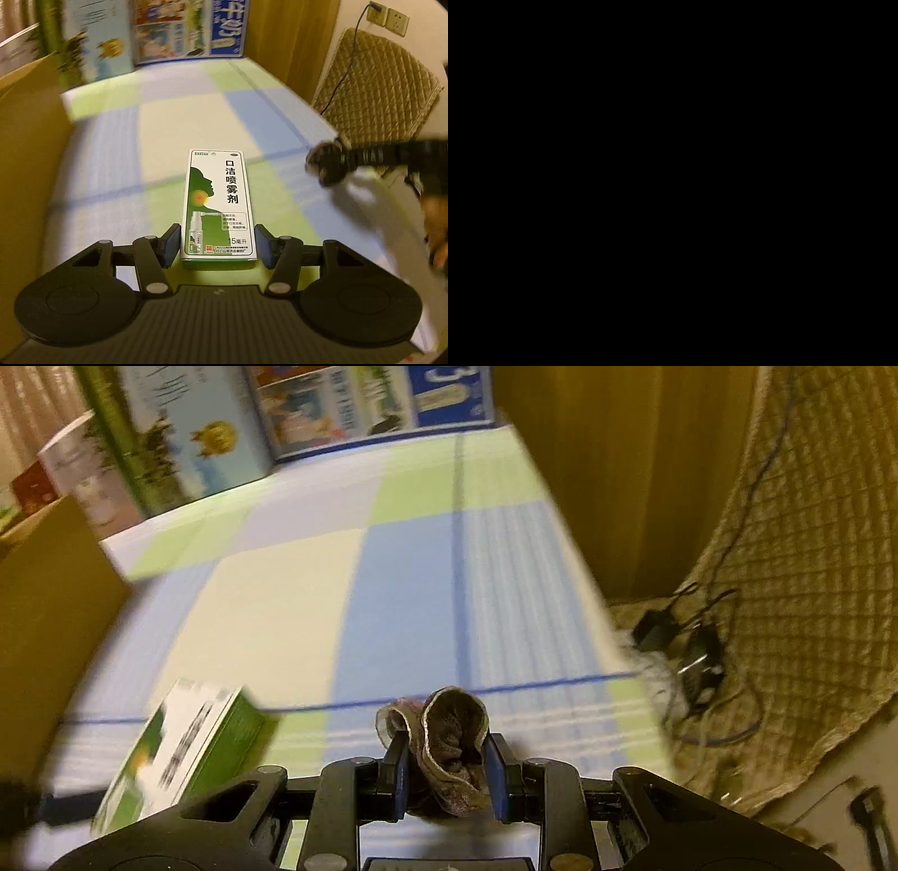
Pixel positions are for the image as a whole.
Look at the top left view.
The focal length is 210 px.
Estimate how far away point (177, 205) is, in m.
0.201
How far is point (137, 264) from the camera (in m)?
0.074
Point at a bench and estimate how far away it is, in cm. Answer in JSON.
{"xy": [168, 123], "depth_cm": 28.4}
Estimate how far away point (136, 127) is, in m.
0.276
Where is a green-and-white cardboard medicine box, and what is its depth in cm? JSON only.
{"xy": [218, 207], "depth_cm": 16.7}
